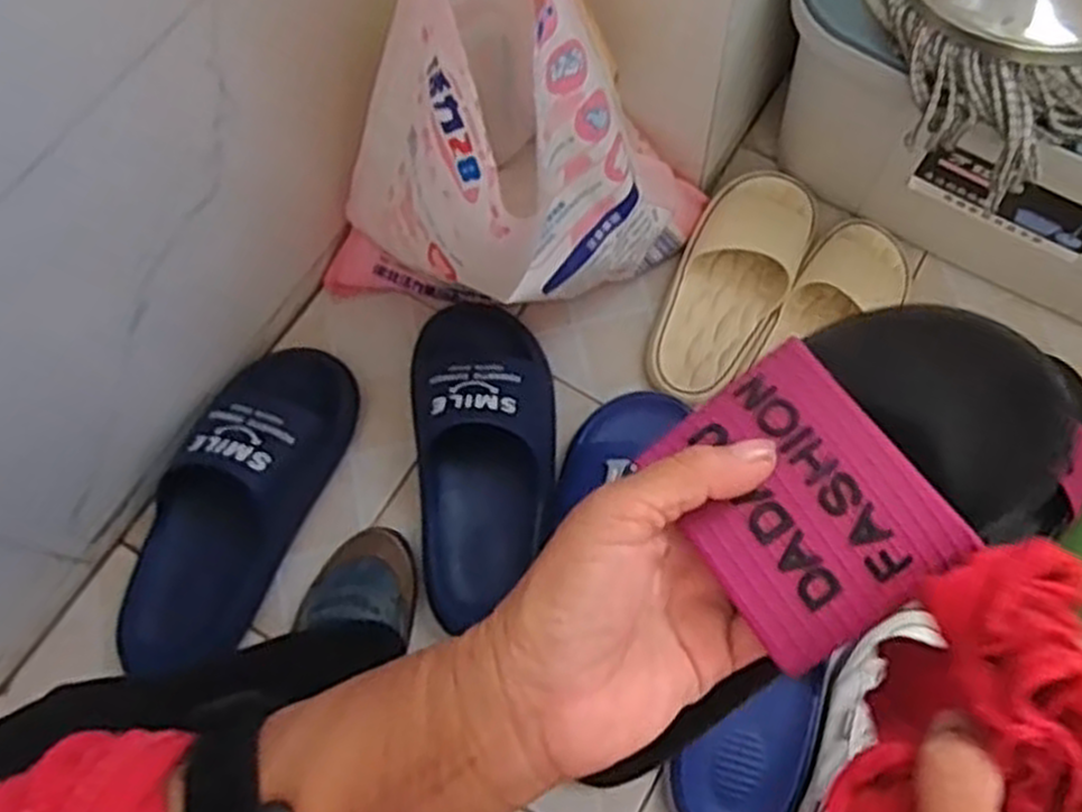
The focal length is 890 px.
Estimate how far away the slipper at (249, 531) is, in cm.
71.1
